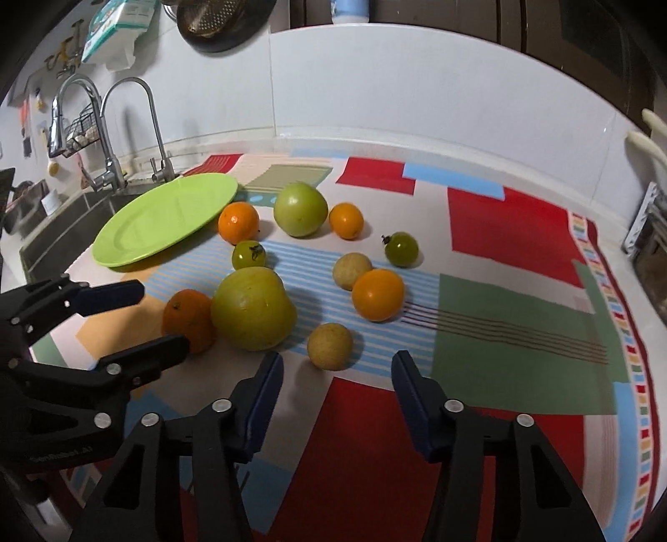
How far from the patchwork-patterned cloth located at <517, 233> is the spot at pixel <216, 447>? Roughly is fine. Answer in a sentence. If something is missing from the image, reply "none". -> They're about 338 mm apart.
